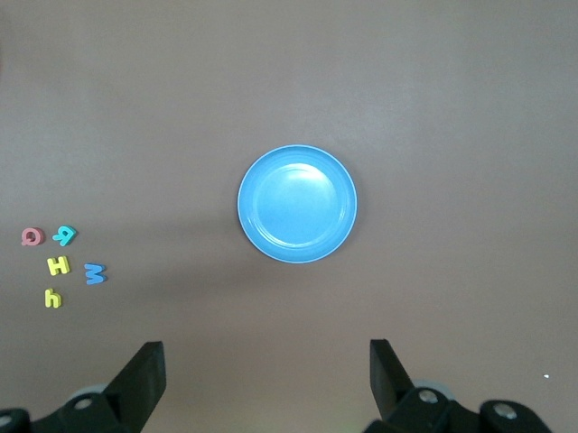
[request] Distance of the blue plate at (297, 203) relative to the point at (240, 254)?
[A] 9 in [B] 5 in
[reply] [B] 5 in
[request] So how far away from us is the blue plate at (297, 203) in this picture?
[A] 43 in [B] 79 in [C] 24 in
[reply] [C] 24 in
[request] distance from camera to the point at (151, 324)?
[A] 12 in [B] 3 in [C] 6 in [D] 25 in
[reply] [D] 25 in
